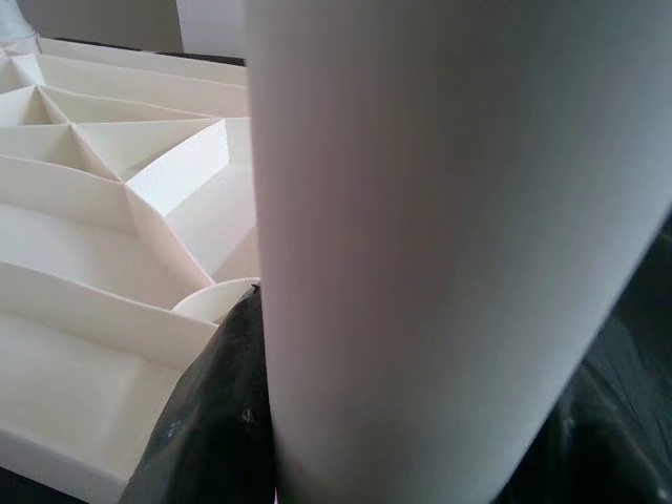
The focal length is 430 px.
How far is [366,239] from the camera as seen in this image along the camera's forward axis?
53 millimetres

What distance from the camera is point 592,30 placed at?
0.130 feet

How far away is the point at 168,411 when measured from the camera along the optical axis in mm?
62

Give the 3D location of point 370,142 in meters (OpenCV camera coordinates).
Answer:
(0.004, -0.012, 0.047)

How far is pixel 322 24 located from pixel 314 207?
2.1cm

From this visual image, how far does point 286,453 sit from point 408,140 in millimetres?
46

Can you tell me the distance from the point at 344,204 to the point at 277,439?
0.118 ft

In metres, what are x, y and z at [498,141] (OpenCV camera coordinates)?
(0.017, -0.011, 0.044)

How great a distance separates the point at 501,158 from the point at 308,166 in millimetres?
22

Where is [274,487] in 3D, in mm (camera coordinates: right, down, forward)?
(-9, 36, 64)

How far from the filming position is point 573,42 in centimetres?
4.0

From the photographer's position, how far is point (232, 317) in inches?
2.79

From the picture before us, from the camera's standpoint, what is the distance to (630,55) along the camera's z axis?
0.041 metres

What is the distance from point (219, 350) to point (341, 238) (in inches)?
1.08

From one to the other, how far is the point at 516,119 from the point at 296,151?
0.082ft

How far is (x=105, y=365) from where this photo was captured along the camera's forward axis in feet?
0.475

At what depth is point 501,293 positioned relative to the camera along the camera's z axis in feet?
0.173

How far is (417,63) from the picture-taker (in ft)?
0.140
